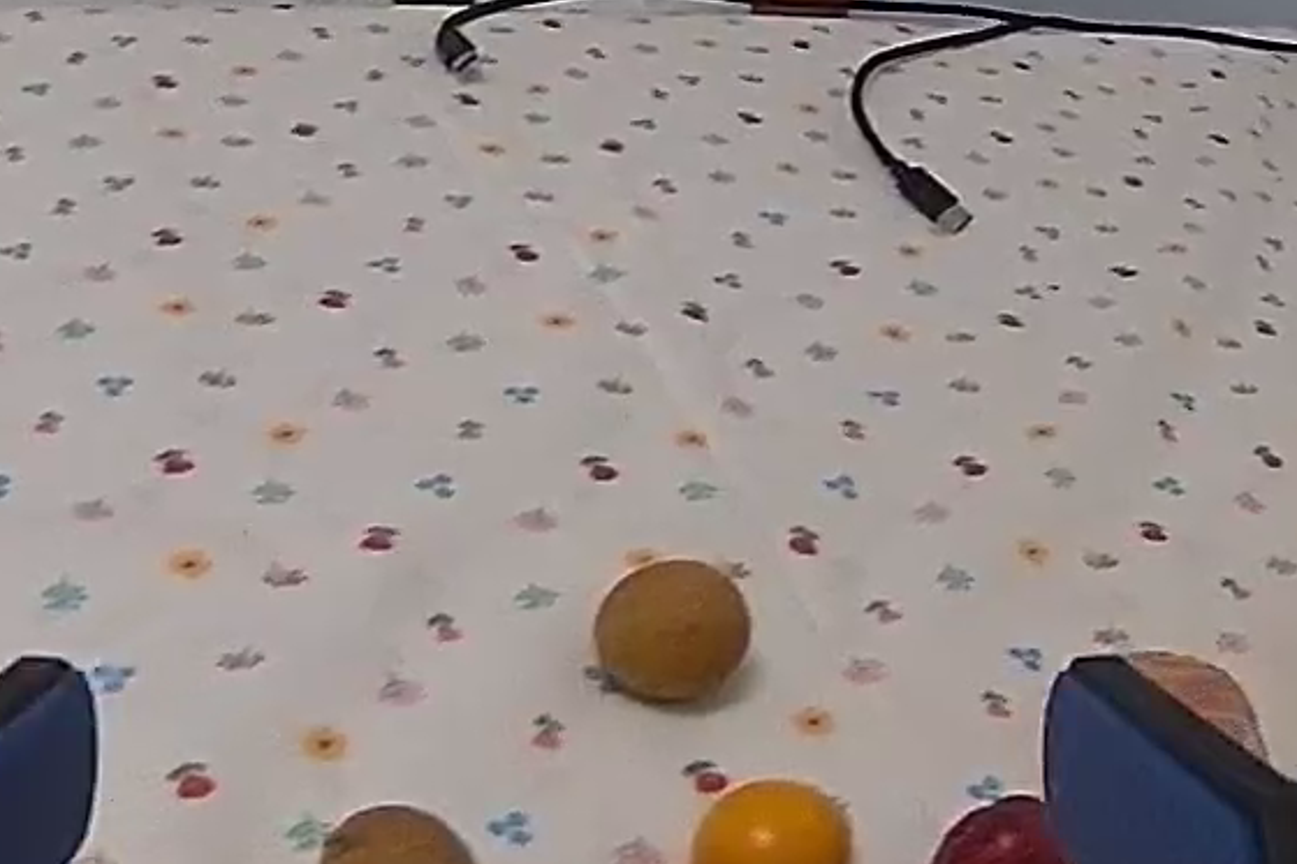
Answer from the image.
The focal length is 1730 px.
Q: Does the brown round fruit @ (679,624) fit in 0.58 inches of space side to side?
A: No
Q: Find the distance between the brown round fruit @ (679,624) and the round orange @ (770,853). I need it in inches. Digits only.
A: 2.0
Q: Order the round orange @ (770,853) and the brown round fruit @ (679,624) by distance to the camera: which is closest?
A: round orange
